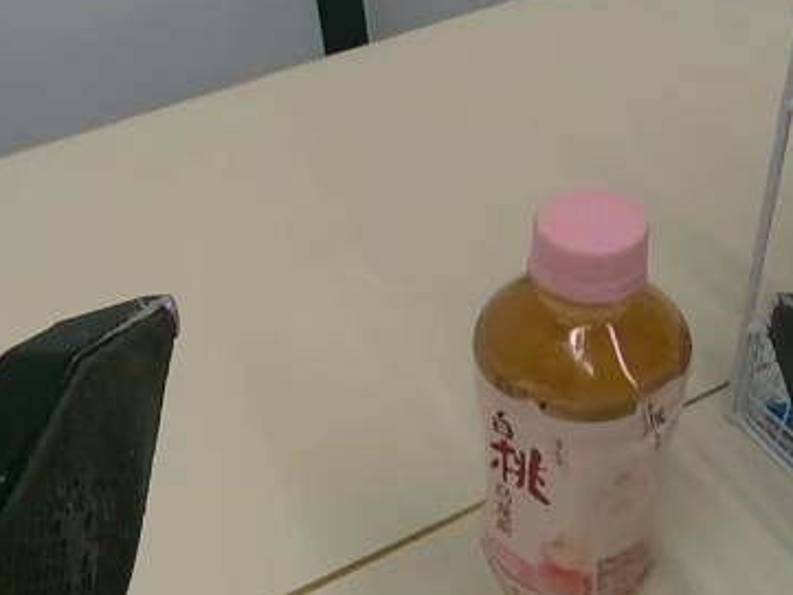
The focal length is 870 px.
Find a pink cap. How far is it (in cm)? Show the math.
Pixel: (589, 233)
Edges: (532, 245), (646, 245)
Size in pixels = 646 - 532 = 114 px
Actual size ≈ 2.8 cm
Distance = focal length × actual size / size in pixels = 870 × 2.8 / 114 = 21.4 cm
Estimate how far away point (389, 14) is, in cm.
80.3
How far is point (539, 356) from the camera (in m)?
0.231
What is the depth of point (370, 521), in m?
0.338
